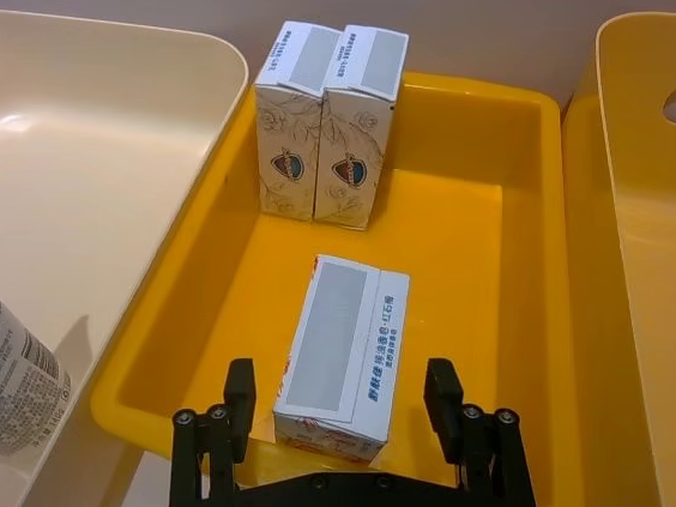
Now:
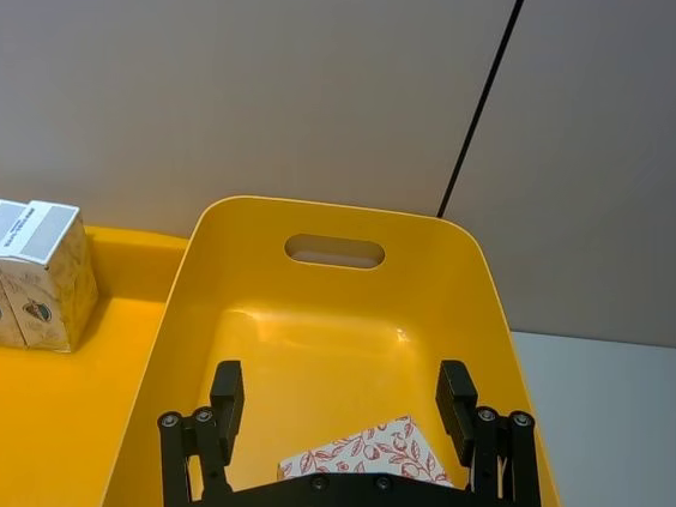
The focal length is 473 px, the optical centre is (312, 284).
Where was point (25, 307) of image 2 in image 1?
[337, 165]
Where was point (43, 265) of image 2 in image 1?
[390, 102]
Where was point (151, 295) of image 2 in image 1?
[446, 168]
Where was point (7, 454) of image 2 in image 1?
hidden
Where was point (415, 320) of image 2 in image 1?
out of view
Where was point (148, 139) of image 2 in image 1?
out of view
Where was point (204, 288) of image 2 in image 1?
[561, 153]
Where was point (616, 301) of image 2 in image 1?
out of view
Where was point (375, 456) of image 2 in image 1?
out of view
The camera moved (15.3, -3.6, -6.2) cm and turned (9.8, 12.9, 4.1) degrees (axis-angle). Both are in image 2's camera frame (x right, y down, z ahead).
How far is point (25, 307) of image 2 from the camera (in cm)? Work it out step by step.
Same point in image 1: (337, 165)
Lens distortion: small
With the camera's turn undone = (337, 165) rotated by (-9.8, -12.9, -4.1) degrees = (225, 250)
Shift in x = 225 - 25 = 200 px
Pixels from centre = 225 - 312 = -87 px
Depth = (focal length · move right - pixels from centre · move ahead) / shift = (473 · 15.3 - (-87) · (-6.2)) / 200 = (7236.9 - 539.4) / 200 = 6697.5 / 200 = 33.5 cm
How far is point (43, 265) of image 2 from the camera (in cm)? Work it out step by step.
Same point in image 1: (390, 102)
Lens distortion: small
With the camera's turn undone = (390, 102) rotated by (-9.8, -12.9, -4.1) degrees = (272, 190)
Shift in x = 272 - 43 = 229 px
Pixels from centre = 272 - 312 = -40 px
Depth = (focal length · move right - pixels from centre · move ahead) / shift = (473 · 15.3 - (-40) · (-6.2)) / 229 = (7236.9 - 248) / 229 = 6988.9 / 229 = 30.5 cm
